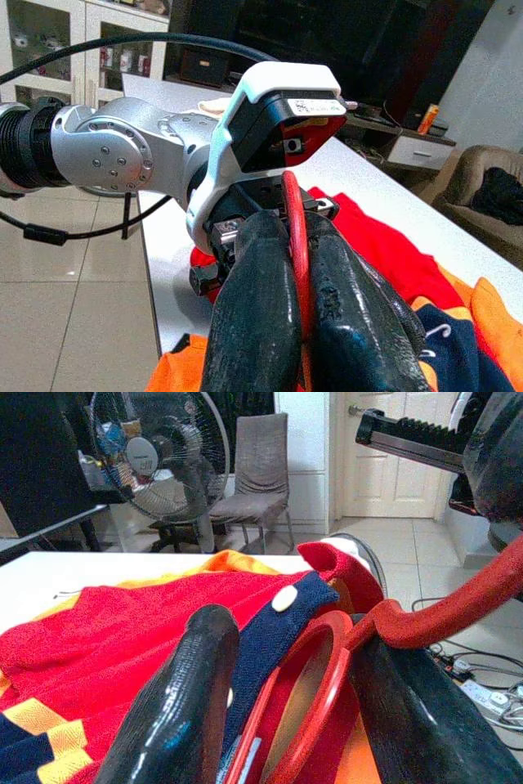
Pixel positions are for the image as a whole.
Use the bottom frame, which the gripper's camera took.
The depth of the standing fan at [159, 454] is 88.0 cm.
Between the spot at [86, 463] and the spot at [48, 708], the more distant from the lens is the spot at [86, 463].
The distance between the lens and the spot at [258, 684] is 14.4 cm.
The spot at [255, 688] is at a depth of 14.3 cm.
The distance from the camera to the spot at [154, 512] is 103.4 cm.
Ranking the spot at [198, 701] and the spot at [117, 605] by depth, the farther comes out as the spot at [117, 605].
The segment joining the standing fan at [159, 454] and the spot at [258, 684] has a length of 88.1 cm.
